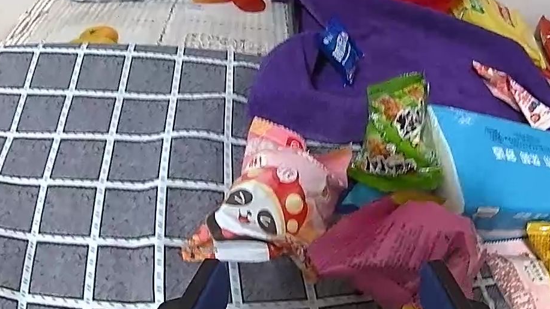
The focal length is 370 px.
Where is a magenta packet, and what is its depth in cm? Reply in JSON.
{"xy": [390, 246], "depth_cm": 17.5}
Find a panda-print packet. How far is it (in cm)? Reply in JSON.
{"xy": [265, 204], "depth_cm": 19.0}
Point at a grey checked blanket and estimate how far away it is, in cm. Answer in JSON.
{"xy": [60, 175], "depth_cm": 19.6}
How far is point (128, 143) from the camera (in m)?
0.23
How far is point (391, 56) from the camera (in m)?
0.38
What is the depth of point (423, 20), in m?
0.42
